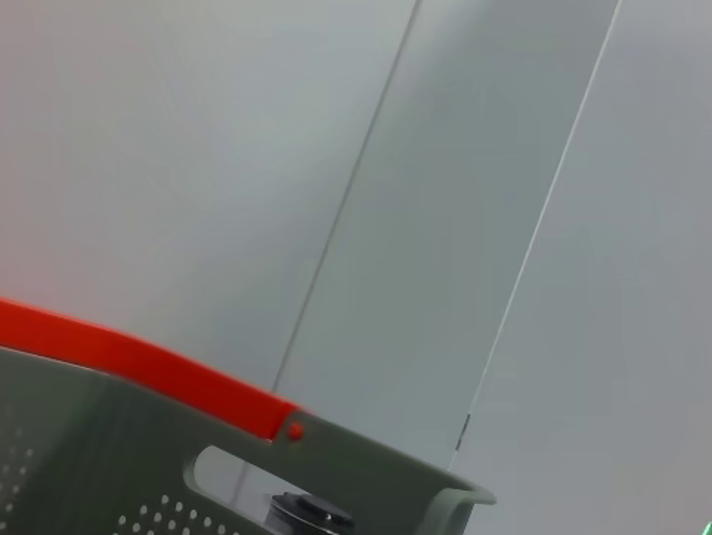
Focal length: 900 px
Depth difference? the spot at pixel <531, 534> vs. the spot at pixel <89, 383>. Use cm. 43cm farther.
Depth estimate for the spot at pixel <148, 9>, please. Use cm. About 50cm from the camera.
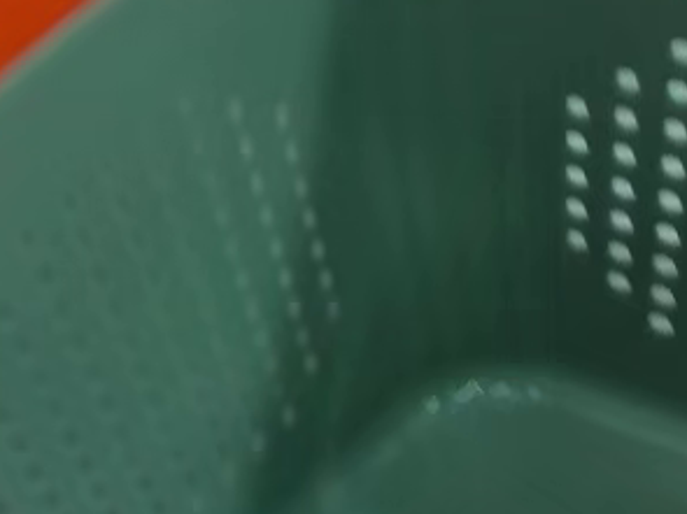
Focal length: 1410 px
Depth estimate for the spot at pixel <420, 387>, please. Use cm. About 36cm from the camera.
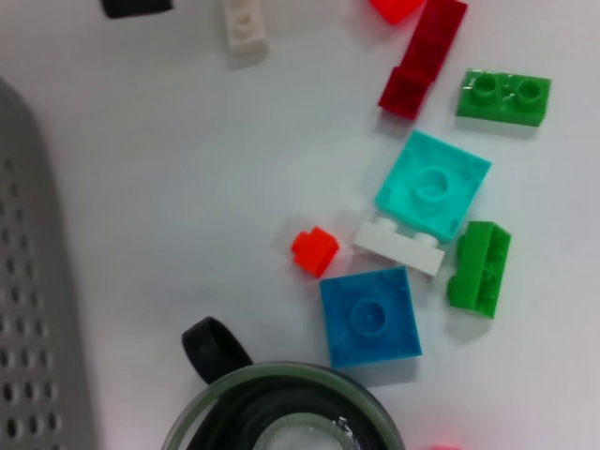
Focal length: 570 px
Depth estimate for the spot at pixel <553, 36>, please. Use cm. About 23cm from the camera.
